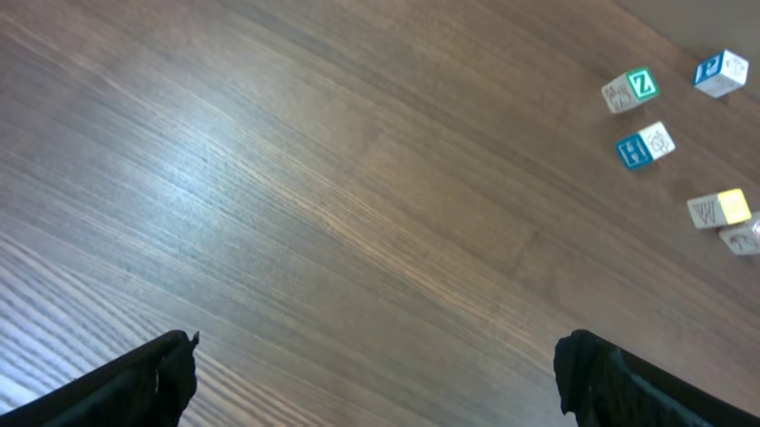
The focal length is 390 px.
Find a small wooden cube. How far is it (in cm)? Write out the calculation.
Position in the image: (719, 209)
Edges: (715, 194), (723, 224)
Span in pixels = sqrt((723 - 715)^2 + (224 - 194)^2) = 31 px
Real span ≈ 2.9 cm
Depth = focal length * real span / span in pixels = 390 * 2.9 / 31 = 36.5 cm
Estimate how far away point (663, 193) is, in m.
0.382
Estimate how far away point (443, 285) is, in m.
0.317
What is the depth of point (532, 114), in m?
0.370
